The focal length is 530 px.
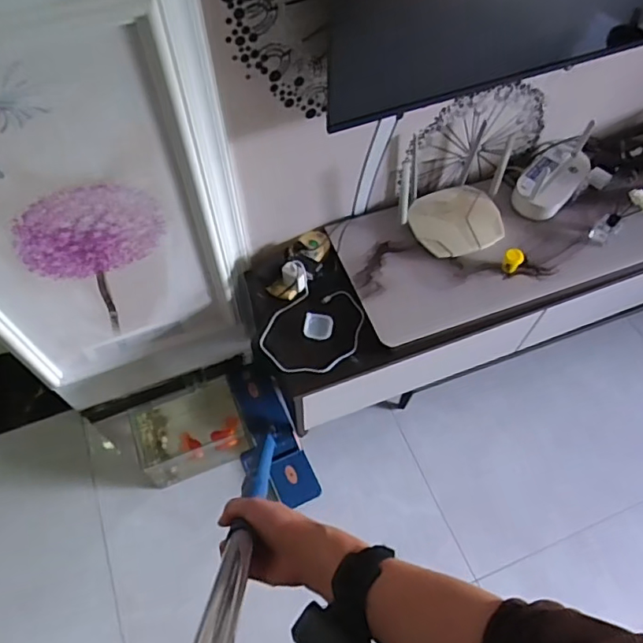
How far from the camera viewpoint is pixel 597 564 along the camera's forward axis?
1278mm

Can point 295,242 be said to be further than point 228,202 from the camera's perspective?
Yes

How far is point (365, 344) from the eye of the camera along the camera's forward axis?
3.625ft

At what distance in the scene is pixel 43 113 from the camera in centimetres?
72.0

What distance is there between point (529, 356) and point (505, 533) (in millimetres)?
496

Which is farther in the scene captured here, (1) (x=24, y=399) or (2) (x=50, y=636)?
(1) (x=24, y=399)

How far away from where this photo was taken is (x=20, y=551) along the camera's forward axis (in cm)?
128.9

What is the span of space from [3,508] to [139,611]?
43.9 cm

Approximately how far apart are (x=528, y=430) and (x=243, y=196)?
972 millimetres

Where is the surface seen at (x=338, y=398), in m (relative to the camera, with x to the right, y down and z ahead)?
(0.047, 0.216, 1.501)

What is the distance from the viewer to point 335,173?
3.665 feet

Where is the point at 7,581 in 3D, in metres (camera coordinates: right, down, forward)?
(-0.741, 0.615, 1.252)

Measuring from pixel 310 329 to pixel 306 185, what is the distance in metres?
0.299

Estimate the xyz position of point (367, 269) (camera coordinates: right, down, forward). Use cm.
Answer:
(10.0, -11.4, 116.6)

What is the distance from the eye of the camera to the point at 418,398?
145.6 cm

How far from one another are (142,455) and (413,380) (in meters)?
0.716

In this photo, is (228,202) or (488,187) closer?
(228,202)

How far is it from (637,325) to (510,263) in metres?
0.737

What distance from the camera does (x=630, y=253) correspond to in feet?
4.032

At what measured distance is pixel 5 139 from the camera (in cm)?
72.7

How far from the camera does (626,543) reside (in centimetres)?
130.0

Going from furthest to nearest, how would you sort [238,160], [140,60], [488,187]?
[488,187]
[238,160]
[140,60]

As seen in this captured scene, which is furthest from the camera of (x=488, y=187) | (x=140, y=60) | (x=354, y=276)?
(x=488, y=187)
